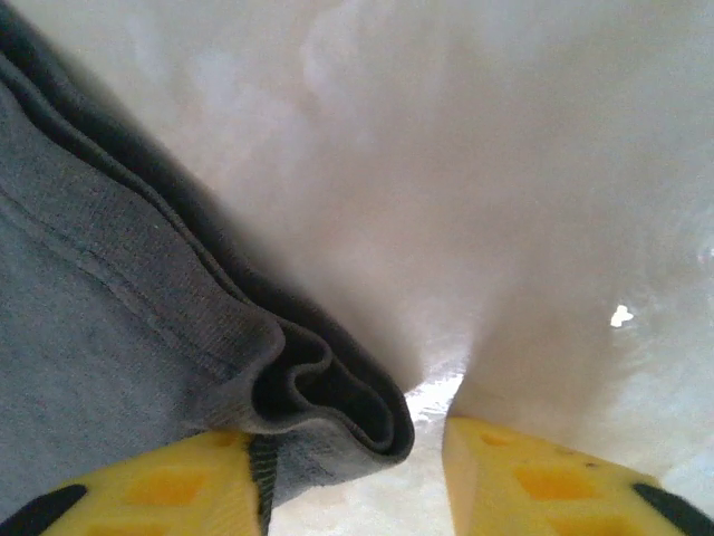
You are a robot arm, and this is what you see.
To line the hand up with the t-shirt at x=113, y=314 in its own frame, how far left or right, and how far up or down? 4.9 centimeters to the left; 2.7 centimeters up.
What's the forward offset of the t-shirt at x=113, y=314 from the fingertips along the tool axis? 0.6 centimeters.
